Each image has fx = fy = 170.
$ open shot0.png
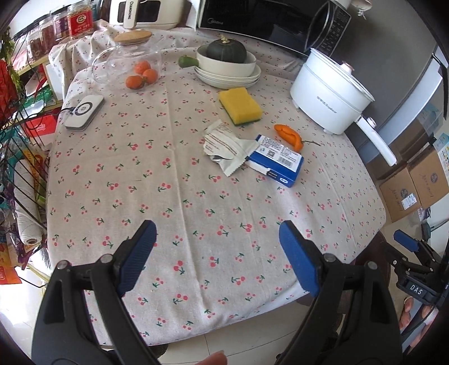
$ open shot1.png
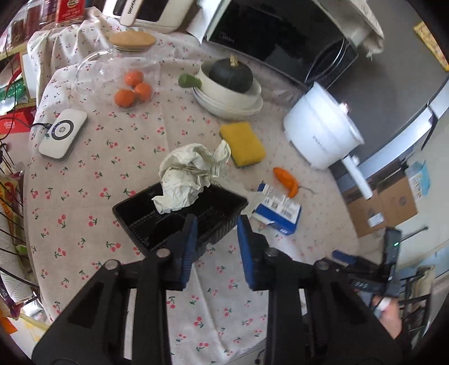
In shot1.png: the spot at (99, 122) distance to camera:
22.9 centimeters
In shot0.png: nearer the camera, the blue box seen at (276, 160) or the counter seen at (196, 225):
the counter
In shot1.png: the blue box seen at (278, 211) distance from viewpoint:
27.2 centimeters
